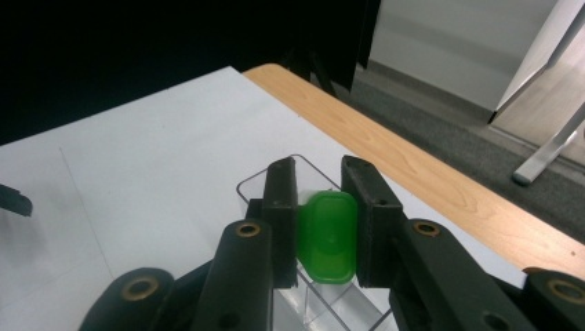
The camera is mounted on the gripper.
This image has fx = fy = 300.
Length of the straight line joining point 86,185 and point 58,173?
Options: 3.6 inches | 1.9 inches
1.9 inches
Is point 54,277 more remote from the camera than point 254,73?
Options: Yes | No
No
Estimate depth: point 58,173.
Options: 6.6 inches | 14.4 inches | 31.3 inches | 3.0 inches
14.4 inches
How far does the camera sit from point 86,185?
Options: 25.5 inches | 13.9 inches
13.9 inches
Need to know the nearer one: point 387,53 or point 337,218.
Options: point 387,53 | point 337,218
point 337,218
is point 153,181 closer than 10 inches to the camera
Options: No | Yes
No
